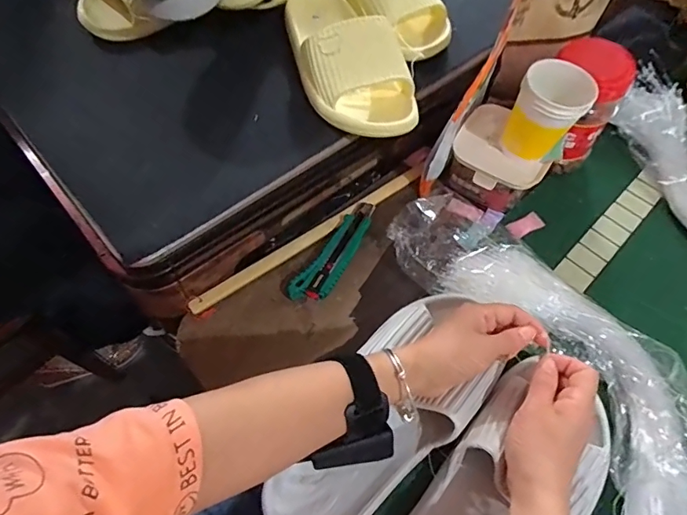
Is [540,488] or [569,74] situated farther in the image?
[569,74]

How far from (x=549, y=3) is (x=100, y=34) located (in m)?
0.53

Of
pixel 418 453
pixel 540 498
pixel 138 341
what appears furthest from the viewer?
pixel 138 341

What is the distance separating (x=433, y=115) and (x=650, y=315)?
0.34 metres

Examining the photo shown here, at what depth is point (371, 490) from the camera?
0.38 metres

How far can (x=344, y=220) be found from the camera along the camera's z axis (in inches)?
21.55

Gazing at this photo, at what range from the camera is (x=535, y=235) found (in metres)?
0.56

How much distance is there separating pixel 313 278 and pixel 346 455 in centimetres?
18.7

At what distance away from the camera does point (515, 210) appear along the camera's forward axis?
1.884 feet

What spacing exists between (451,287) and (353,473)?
0.21 m

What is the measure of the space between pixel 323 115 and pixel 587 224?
355mm

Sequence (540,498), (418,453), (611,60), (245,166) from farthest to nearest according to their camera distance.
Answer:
(611,60)
(245,166)
(418,453)
(540,498)

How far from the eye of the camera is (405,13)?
560mm

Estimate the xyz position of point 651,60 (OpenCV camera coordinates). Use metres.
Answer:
(0.434, -0.279, 0.659)

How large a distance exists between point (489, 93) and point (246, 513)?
607 mm

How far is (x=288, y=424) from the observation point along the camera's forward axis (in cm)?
30.1

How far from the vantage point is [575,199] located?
59.3 centimetres

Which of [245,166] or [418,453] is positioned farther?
[245,166]

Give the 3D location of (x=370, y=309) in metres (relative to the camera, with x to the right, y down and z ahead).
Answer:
(0.028, 0.056, 0.492)

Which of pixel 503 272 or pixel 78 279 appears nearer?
pixel 503 272

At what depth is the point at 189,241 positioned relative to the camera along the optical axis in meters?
0.41

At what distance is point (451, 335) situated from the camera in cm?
38.6

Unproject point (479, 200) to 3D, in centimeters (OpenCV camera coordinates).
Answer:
(16.7, -7.0, 56.8)
